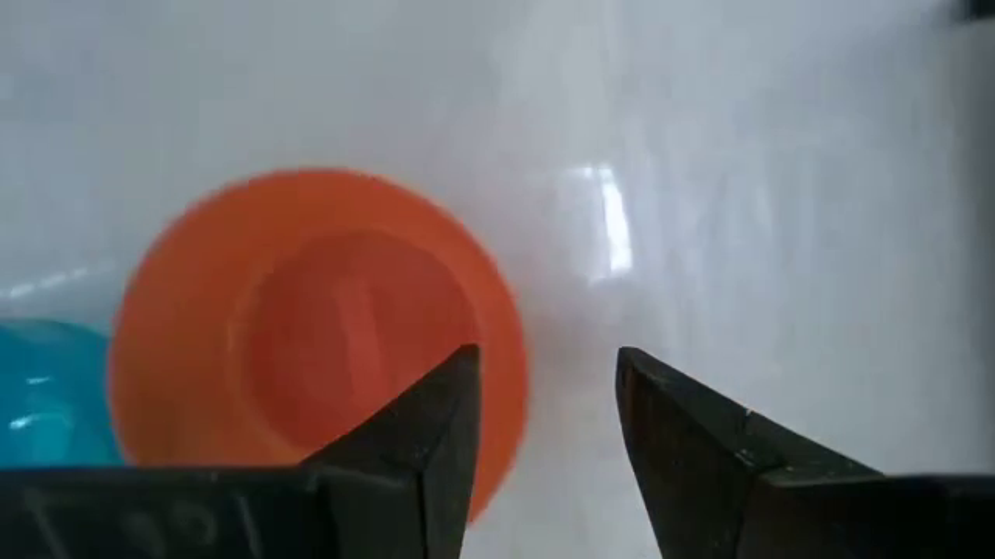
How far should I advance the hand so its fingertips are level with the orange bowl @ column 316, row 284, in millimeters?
About 71 mm along the axis.
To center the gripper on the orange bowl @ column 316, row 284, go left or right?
Looks like left.
